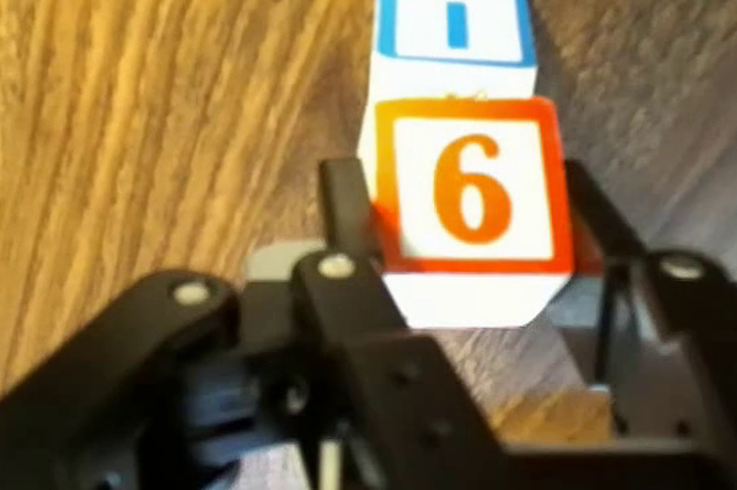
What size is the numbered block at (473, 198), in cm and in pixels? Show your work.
Real size ≈ 3.7 cm
Edges: (473, 99), (473, 325)
Size in the image = 325 - 99 = 226 px
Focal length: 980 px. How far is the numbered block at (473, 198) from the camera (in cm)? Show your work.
Depth = focal length * real size / size in the image = 980 * 3.7 / 226 = 16.0 cm
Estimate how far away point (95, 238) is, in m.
0.258
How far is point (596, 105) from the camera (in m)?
0.209
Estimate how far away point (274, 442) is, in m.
0.123
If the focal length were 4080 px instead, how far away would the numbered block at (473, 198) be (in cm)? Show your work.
Depth = focal length * real size / size in the image = 4080 * 3.7 / 226 = 66.8 cm
